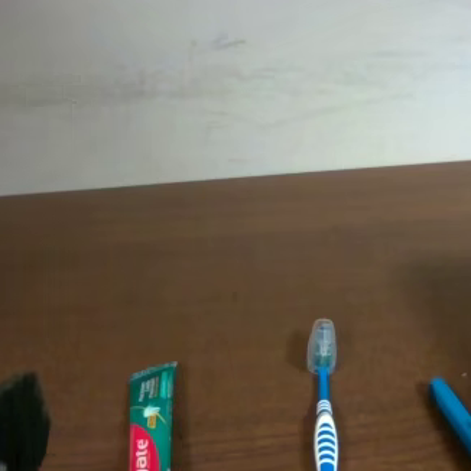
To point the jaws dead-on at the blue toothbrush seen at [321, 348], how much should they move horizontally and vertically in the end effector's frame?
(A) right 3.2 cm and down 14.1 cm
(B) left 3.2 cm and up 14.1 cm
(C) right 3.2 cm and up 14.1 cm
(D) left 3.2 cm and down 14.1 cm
A
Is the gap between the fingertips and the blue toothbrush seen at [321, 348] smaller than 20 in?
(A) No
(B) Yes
B
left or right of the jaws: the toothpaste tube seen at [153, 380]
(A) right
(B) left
B
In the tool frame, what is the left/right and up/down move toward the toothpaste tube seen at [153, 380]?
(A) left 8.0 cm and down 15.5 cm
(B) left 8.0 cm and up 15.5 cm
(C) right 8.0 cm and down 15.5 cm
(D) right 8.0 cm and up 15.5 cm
A
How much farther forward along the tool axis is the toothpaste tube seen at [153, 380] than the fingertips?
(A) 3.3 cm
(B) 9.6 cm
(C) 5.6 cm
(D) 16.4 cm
D
